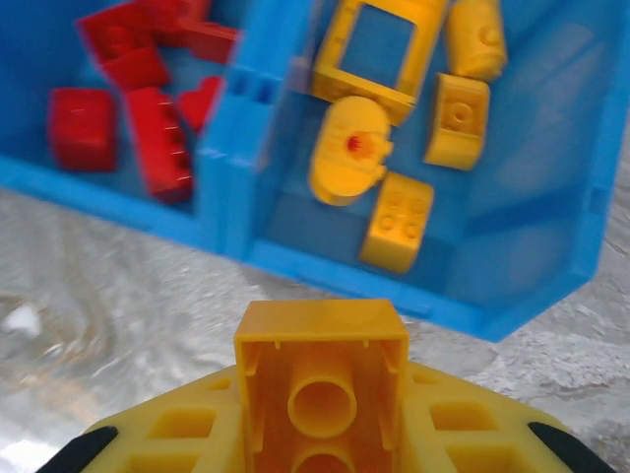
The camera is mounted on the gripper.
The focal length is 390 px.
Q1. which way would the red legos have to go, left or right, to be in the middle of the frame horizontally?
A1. right

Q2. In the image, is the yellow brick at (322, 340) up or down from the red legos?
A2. down

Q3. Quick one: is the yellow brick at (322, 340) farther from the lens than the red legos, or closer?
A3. closer

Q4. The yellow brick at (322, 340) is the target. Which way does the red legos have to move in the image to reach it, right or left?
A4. right

